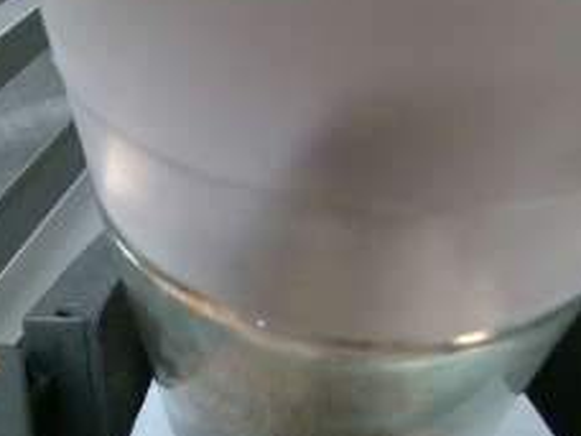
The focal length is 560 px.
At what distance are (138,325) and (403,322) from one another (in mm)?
44

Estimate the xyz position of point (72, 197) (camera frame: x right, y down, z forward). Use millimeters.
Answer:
(-110, -10, 277)

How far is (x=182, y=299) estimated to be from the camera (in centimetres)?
6.5

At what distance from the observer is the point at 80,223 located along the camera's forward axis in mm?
265

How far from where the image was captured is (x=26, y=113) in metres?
1.665

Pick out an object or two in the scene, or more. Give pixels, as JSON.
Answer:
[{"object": "jar", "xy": [314, 421]}]

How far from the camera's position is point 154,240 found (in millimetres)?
61

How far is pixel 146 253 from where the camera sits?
0.064 m

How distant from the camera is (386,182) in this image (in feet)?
0.157

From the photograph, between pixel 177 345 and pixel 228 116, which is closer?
pixel 228 116

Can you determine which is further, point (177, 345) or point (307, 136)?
point (177, 345)

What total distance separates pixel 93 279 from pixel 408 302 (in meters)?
0.048

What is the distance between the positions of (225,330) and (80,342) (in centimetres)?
2.1

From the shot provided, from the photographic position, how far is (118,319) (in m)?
0.079

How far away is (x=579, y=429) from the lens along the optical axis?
81mm

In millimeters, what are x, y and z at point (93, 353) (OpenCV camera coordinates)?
(-26, 18, 72)
